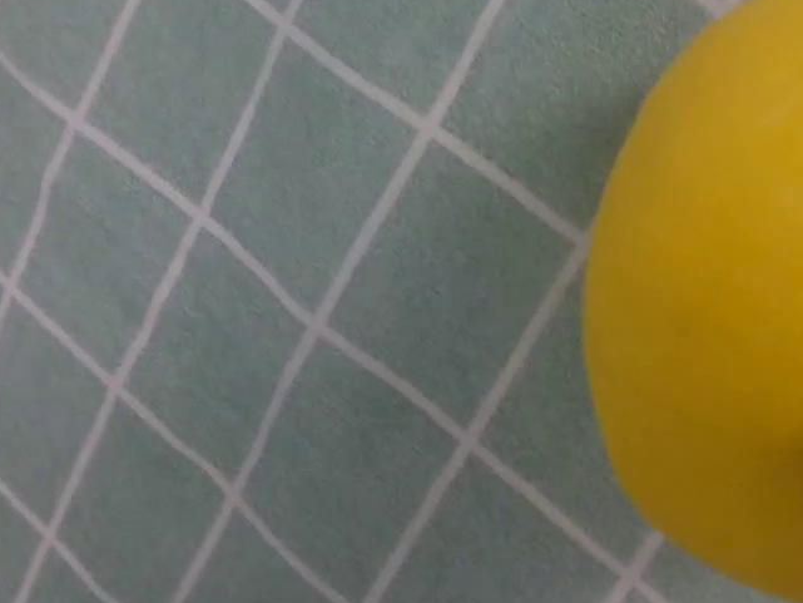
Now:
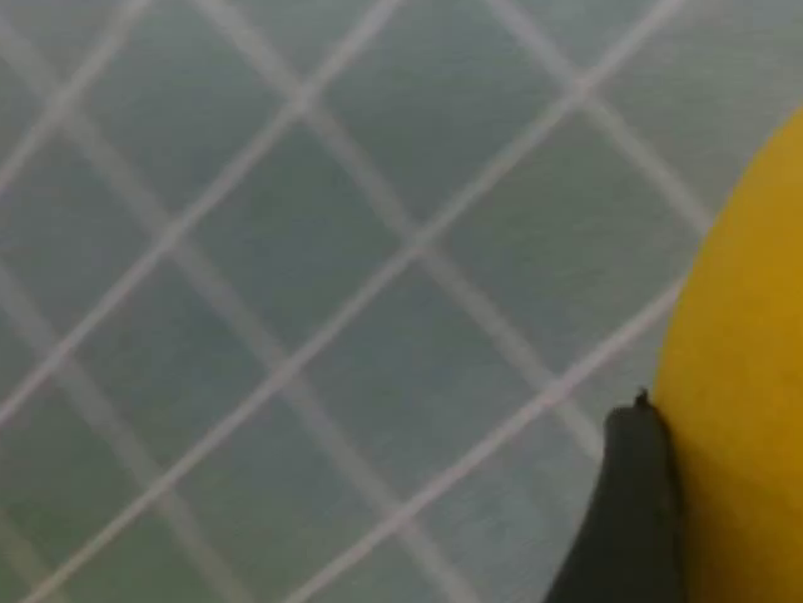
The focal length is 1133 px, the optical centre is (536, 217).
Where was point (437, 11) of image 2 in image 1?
[295, 93]
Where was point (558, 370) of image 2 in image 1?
[480, 415]
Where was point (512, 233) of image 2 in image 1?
[408, 288]
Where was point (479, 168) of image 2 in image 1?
[364, 232]
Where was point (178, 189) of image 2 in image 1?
[121, 330]
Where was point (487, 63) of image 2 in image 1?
[347, 128]
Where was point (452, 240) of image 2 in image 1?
[357, 310]
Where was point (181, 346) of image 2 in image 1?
[153, 484]
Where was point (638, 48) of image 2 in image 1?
[471, 72]
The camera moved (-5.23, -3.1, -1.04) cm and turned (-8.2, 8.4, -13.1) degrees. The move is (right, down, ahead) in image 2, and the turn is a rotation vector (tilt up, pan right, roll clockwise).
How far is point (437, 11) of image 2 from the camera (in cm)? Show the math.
Match in image 1: (295, 93)
Lens distortion: small
Corrected for the turn = (295, 93) rotated by (8.2, -8.4, 13.1) degrees = (162, -158)
Parallax in x = 162 - 437 = -275 px
Pixels from centre = 162 - 536 = -374 px
Depth = (focal length · move right - pixels from centre · move ahead) / parallax = (1133 · (-5.23) - (-374) · (-1.04)) / (-275) = (-5925.59 - 388.96) / (-275) = -6314.55 / (-275) = 23.0 cm
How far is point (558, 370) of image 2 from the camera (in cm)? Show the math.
Match in image 1: (480, 415)
Lens distortion: small
Corrected for the turn = (480, 415) rotated by (8.2, -8.4, 13.1) degrees = (289, 217)
Parallax in x = 289 - 558 = -269 px
Pixels from centre = 289 - 536 = -247 px
Depth = (focal length · move right - pixels from centre · move ahead) / parallax = (1133 · (-5.23) - (-247) · (-1.04)) / (-269) = (-5925.59 - 256.88) / (-269) = -6182.47 / (-269) = 23.0 cm
